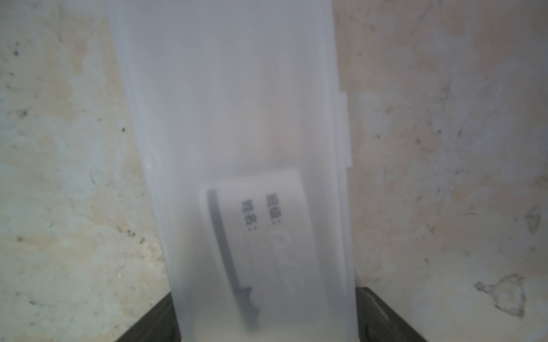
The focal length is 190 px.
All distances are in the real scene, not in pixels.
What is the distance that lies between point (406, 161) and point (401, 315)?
0.07 meters

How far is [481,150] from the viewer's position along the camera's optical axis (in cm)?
8.4

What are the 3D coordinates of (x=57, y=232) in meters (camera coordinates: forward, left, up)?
(0.090, 0.100, -0.023)

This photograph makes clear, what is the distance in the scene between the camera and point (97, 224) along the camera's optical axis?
89mm

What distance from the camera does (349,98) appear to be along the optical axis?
0.08 m

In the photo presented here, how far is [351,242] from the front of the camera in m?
0.09

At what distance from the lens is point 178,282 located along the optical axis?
90 mm

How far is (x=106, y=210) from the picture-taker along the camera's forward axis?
0.288 feet

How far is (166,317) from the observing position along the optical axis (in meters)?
0.07

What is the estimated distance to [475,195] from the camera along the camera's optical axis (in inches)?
3.40

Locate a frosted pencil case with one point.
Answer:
[231,118]

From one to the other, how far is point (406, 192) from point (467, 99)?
43 mm

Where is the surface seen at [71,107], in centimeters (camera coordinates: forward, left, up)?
(8.1, 8.5, 2.9)

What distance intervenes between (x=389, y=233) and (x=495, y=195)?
4.9 cm

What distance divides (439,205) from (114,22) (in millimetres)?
156
